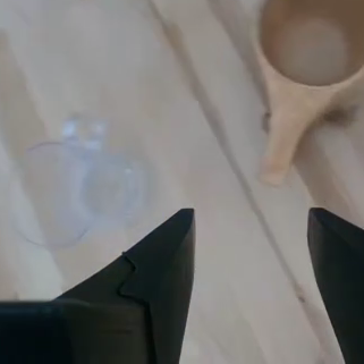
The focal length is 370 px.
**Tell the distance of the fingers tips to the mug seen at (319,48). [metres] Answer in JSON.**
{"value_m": 0.229}

